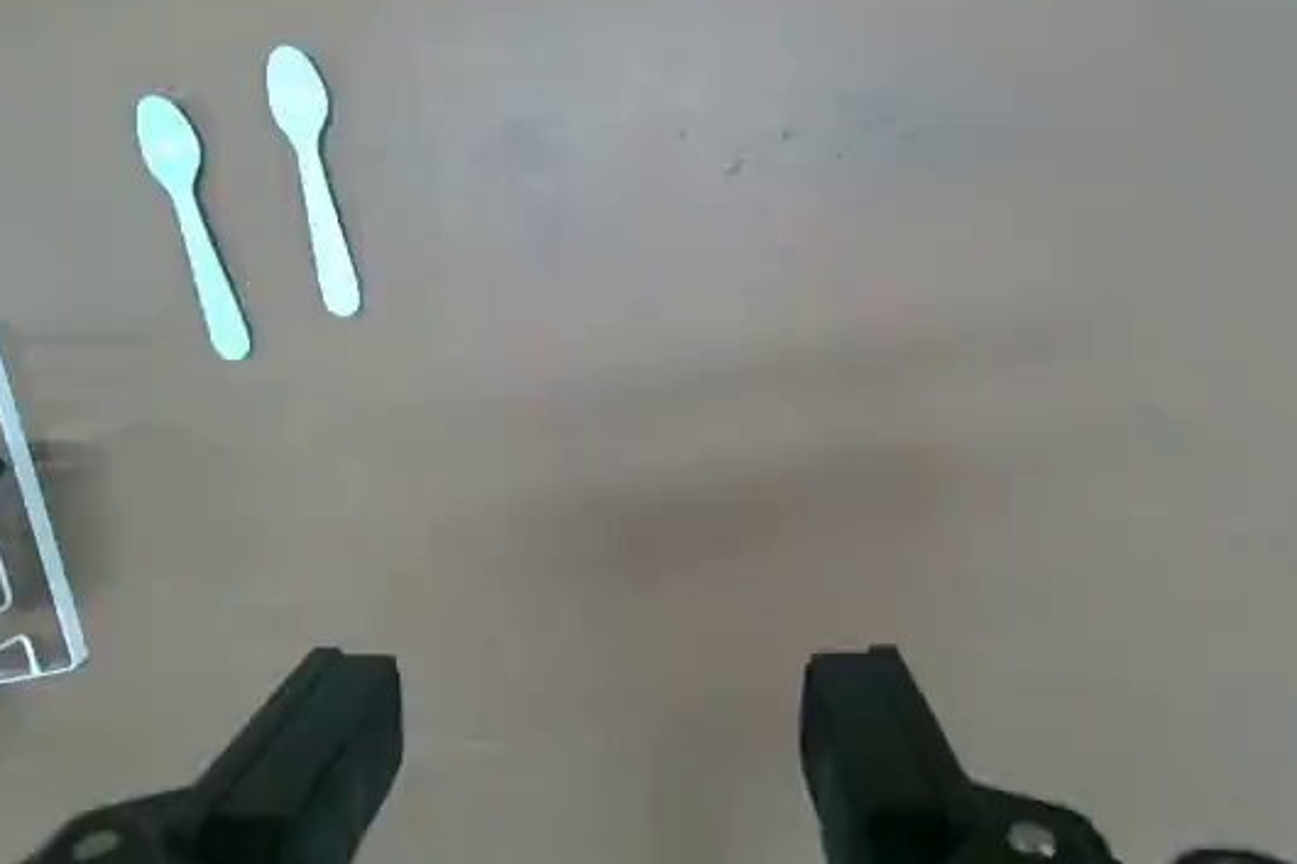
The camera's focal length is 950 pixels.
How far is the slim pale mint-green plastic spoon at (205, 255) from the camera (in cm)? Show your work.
True span ~ 16.0 cm
Endpoints: (153, 96), (240, 359)
Span in pixels = sqrt((240 - 153)**2 + (359 - 96)**2) = 277 px
Depth = focal length * true span / span in pixels = 950 * 16.0 / 277 = 54.9 cm
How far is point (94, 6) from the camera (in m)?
0.545
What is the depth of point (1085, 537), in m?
0.596
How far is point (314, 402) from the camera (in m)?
0.584
